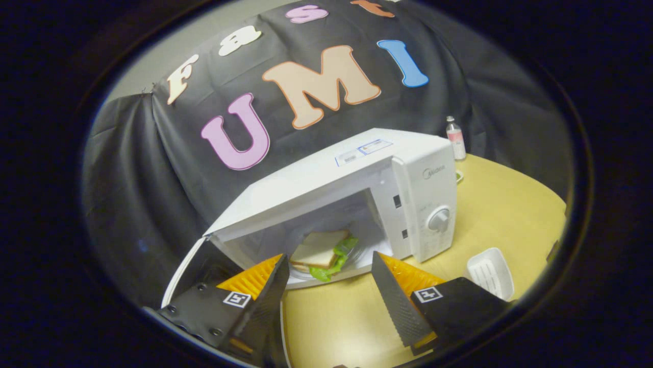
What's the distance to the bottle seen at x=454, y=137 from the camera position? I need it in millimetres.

439 millimeters

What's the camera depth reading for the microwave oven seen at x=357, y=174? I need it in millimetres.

185 millimeters

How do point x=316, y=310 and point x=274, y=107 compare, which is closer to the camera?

Point x=316, y=310

